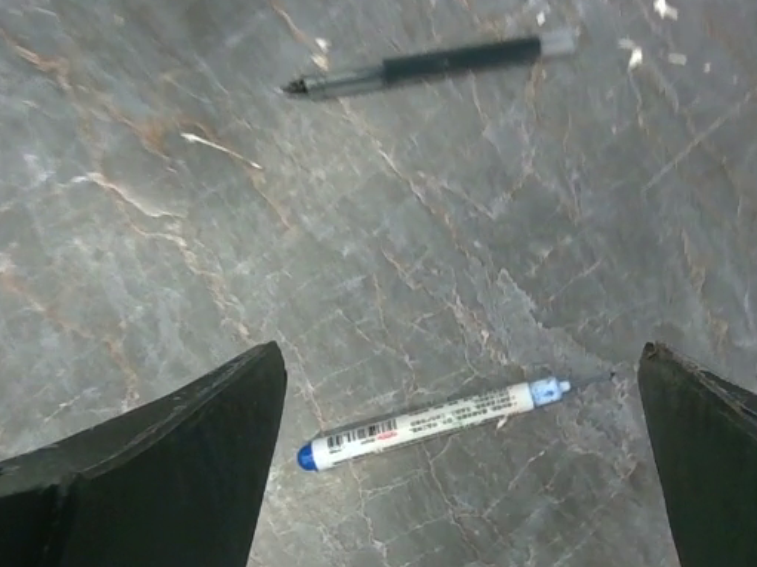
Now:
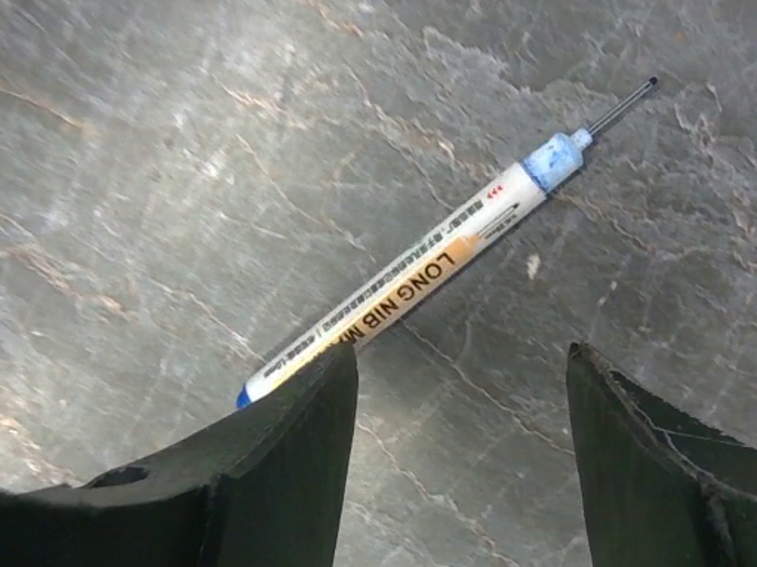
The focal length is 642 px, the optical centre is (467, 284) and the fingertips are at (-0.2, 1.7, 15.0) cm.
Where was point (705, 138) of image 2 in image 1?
[622, 393]
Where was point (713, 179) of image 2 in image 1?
[618, 417]
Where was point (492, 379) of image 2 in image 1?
[448, 479]
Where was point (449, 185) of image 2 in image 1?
[476, 355]
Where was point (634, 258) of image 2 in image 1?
[559, 442]
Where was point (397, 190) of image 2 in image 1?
[447, 344]
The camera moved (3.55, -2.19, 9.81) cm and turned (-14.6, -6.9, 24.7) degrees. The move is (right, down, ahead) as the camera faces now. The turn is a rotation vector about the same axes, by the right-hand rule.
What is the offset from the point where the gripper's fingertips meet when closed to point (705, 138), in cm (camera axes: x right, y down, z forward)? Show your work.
Match in image 1: (622, 393)
Lens distortion: small
Without the rotation = (622, 393) rotated by (14.6, 6.9, -24.7) degrees = (703, 139)
Parallax in x = 703 - 705 = -2 px, too small to triangulate
Depth by eye ~ 14.9 cm
Right of the camera = (x - centre x) * depth / focal length = (705 - 467) * 14.9 / 642 = 5.5 cm
Down from the camera = (y - centre y) * depth / focal length = (138 - 284) * 14.9 / 642 = -3.4 cm
Offset = (right, down, depth) - fingertips = (5.5, -3.4, 14.9) - (-0.2, 1.7, 15.0) = (5.7, -5.1, -0.1) cm
Between the fingers? no
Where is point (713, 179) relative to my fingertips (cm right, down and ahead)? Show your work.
Match in image 1: (618, 417)
Lens distortion: small
Without the rotation = (618, 417) rotated by (14.6, 6.9, -24.7) degrees = (708, 164)
Parallax in y = 164 - 179 = -15 px
Pixels from centre = 164 - 284 = -120 px
Depth = (focal length * move down - pixels from centre * move ahead) / parallax = (642 * (-2.19) - (-120) * 9.81) / (-15) = (-1405.98 - (-1177.2)) / (-15) = -228.78 / (-15) = 15.3 cm
Right of the camera = (x - centre x) * depth / focal length = (713 - 467) * 15.3 / 642 = 5.9 cm
Down from the camera = (y - centre y) * depth / focal length = (179 - 284) * 15.3 / 642 = -2.5 cm
Offset = (right, down, depth) - fingertips = (5.9, -2.5, 15.3) - (-0.2, 1.7, 15.0) = (6.1, -4.2, 0.3) cm
Between the fingers? no
